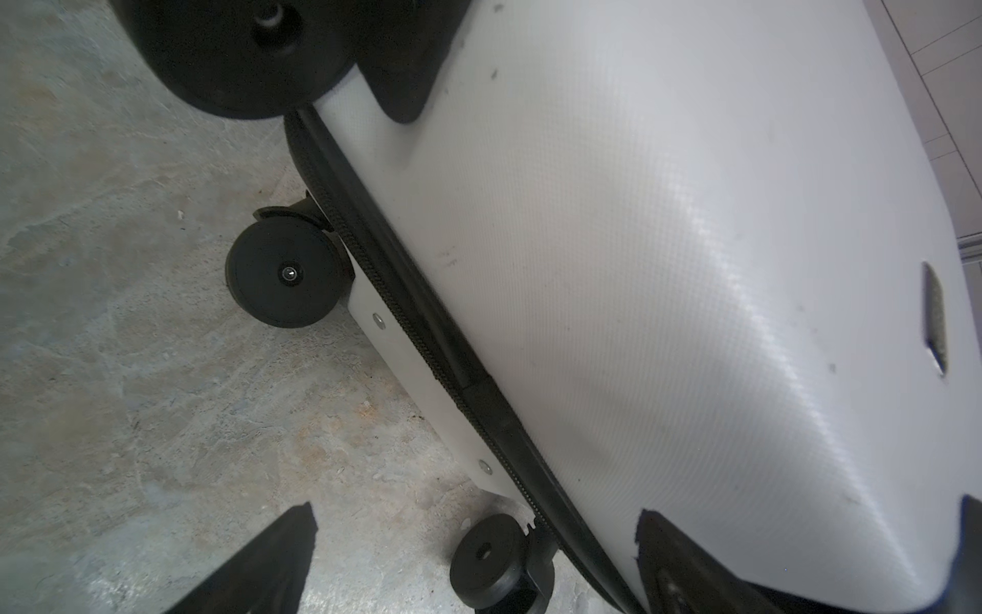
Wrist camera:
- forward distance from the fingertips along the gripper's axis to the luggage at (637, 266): 0.8 centimeters.
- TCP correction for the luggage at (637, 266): Right 3.5 centimeters / up 6.5 centimeters.
